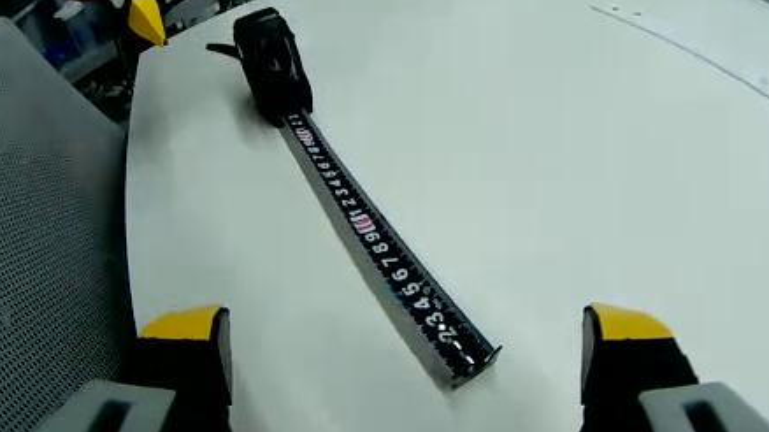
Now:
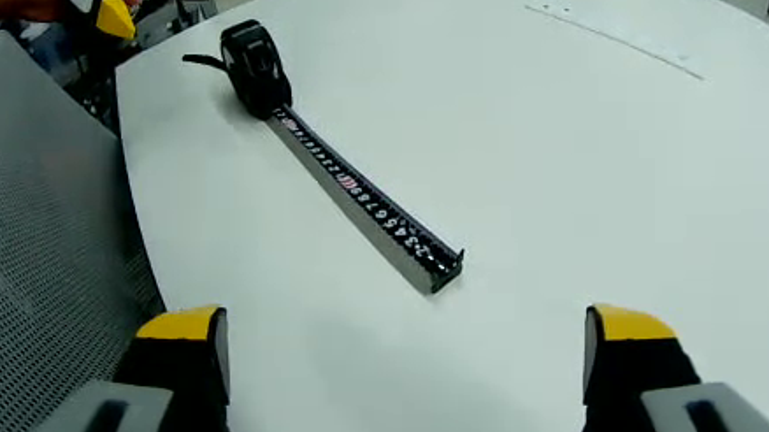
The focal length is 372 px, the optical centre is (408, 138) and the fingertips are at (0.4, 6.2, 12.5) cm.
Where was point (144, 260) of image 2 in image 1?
[125, 272]
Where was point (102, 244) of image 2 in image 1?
[84, 253]
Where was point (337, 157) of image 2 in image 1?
[347, 174]
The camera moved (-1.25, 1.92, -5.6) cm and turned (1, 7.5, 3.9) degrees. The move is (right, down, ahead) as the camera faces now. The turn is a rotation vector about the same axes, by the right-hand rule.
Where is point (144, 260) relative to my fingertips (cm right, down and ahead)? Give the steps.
In image 1: (125, 272)
Lens distortion: too large to triangulate
Estimated depth ≈ 25.0 cm
Right of the camera ≈ -22.9 cm
Down from the camera ≈ 10.6 cm
Offset = (right, down, depth) − fingertips = (-22.9, 10.6, 25.0) − (0.4, 6.2, 12.5) = (-23.3, 4.4, 12.5) cm
Between the fingers? no
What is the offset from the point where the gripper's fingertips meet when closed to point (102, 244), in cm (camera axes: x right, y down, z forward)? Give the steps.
In image 1: (84, 253)
Lens distortion: too large to triangulate
Estimated depth ≈ 21.1 cm
Right of the camera ≈ -24.3 cm
Down from the camera ≈ 8.4 cm
Offset = (right, down, depth) − fingertips = (-24.3, 8.4, 21.1) − (0.4, 6.2, 12.5) = (-24.7, 2.2, 8.6) cm
Between the fingers? no
